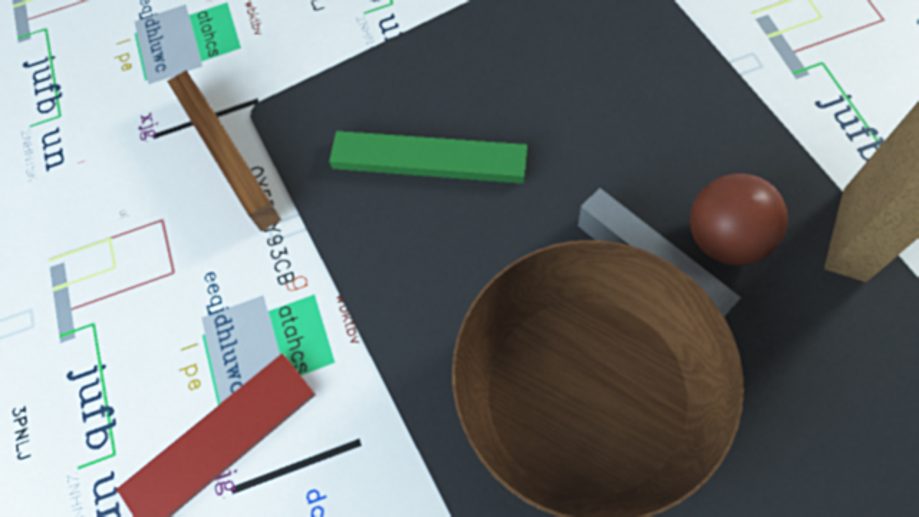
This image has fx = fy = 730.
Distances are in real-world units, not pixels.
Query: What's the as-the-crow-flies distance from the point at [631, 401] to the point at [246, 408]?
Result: Around 17.9 cm.
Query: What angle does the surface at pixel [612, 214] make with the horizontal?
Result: Around 0 degrees.
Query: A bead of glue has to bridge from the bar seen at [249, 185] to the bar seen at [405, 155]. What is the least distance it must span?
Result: Around 3.8 cm.
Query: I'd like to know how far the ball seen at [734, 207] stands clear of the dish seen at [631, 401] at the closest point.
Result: Around 2.9 cm.
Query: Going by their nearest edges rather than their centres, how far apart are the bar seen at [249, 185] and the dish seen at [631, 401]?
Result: Around 12.4 cm.
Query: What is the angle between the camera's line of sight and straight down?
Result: Around 23 degrees.
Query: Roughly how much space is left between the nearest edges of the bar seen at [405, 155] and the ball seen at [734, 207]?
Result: Around 8.5 cm.
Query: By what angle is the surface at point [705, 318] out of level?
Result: Around 82 degrees.
